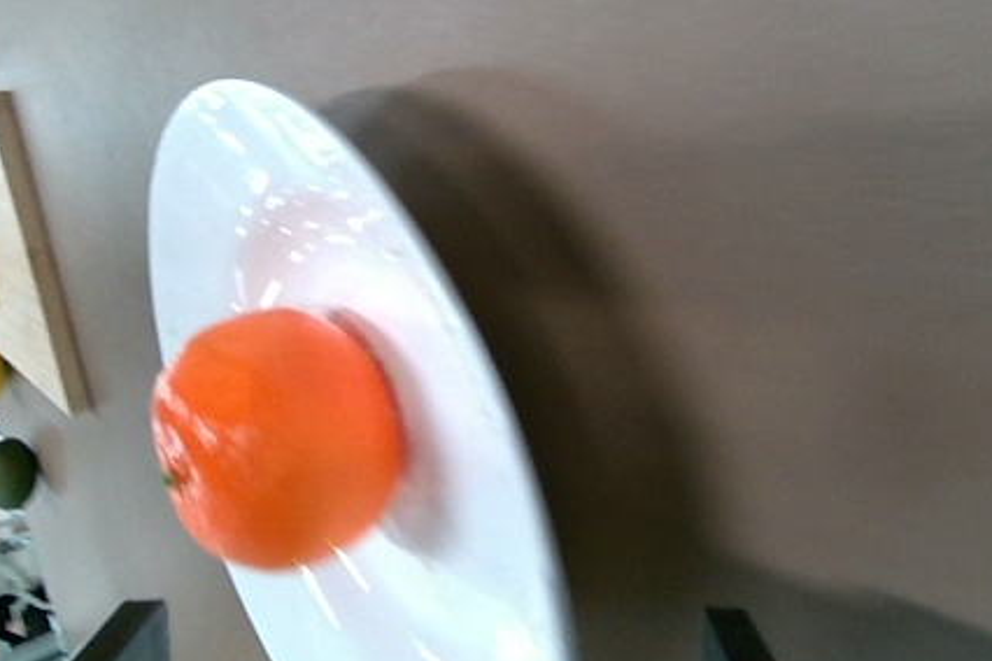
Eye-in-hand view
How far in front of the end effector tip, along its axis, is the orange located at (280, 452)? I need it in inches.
2.6 inches in the pointing direction.
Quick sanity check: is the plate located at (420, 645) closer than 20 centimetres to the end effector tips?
yep
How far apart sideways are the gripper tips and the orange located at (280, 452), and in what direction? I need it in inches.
1.8 inches left to line up with the orange located at (280, 452).
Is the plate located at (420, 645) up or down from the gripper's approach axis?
For pointing at the plate located at (420, 645), the required vertical shift in the gripper's frame is down.
